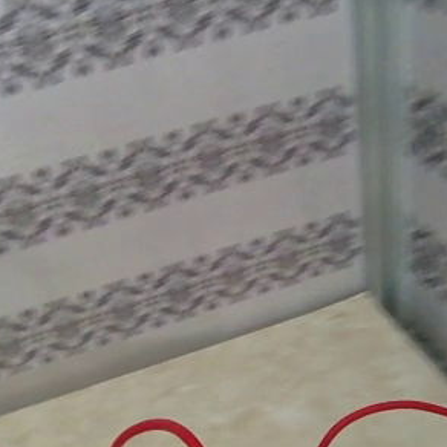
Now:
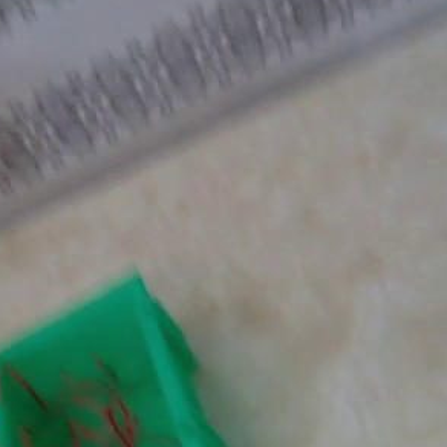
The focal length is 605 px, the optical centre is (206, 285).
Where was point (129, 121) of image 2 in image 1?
[10, 366]
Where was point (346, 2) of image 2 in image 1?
[211, 293]
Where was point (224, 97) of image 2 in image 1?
[100, 355]
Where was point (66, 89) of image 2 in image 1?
out of view
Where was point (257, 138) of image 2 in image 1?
[125, 397]
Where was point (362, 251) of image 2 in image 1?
out of view
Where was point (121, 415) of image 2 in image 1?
out of view
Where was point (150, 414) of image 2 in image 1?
out of view
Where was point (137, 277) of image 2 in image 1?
out of view
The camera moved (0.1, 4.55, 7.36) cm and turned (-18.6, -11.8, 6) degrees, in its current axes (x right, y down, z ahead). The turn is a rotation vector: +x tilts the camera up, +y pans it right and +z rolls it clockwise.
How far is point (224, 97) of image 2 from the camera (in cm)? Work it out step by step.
In image 1: (100, 355)
Lens distortion: small
Corrected for the turn = (100, 355) rotated by (18.6, 11.8, -6) degrees = (223, 161)
Parallax in y = 161 - 97 = 64 px
Pixels from centre = 161 - 285 = -124 px
Depth = (focal length * move down - pixels from centre * move ahead) / parallax = (605 * 4.55 - (-124) * 7.36) / 64 = (2752.75 - (-912.64)) / 64 = 3665.39 / 64 = 57.3 cm
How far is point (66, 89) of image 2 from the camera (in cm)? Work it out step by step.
In image 1: out of view, so can't triangulate
Depth ≈ 53.4 cm
